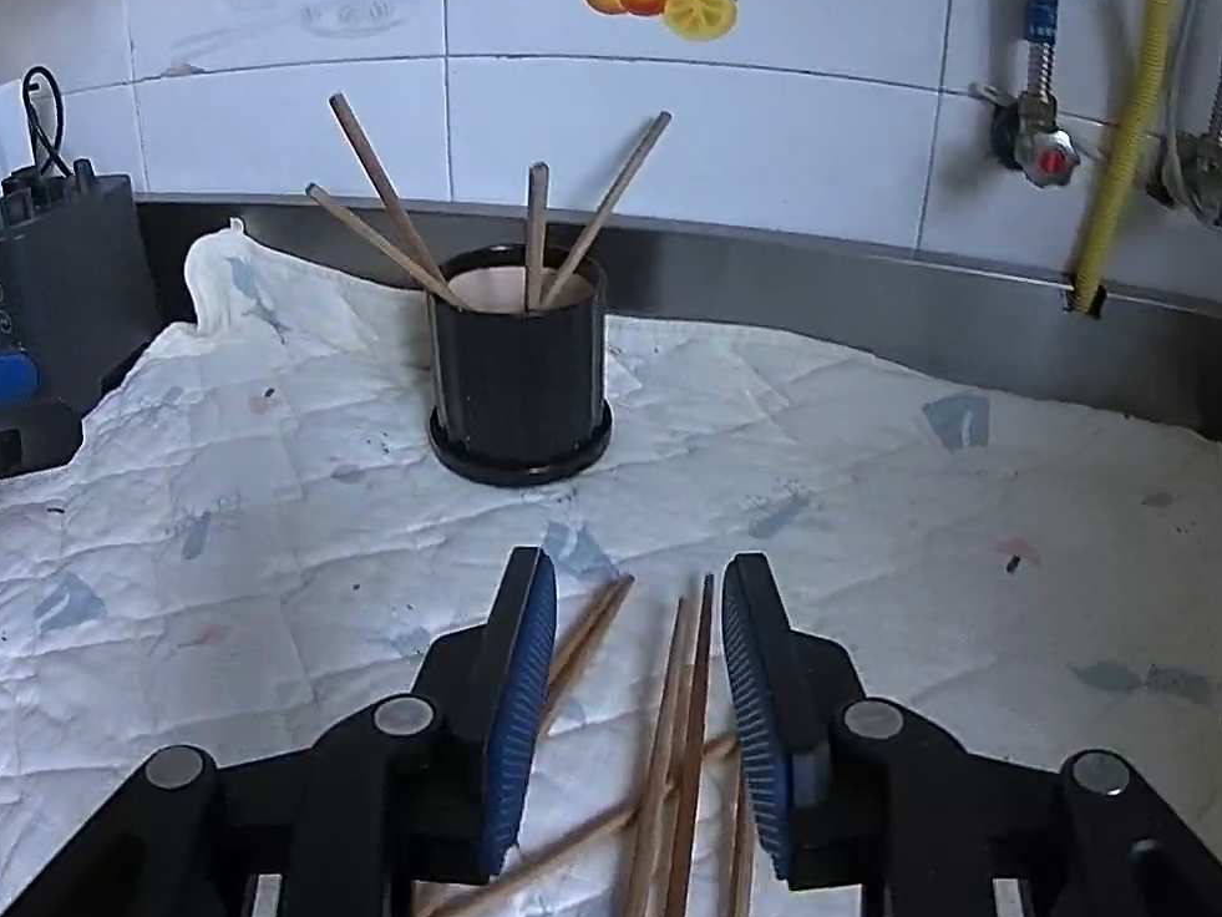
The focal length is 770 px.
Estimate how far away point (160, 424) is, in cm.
41.8
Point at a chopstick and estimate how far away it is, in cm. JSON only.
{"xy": [660, 123], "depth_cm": 42.2}
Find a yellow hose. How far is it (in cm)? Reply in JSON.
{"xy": [1089, 269], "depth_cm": 39.9}
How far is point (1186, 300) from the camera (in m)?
0.39
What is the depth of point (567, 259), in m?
0.41
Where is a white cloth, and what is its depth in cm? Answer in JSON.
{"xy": [252, 551], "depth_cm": 33.4}
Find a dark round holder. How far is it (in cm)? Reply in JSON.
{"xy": [521, 410], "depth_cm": 37.8}
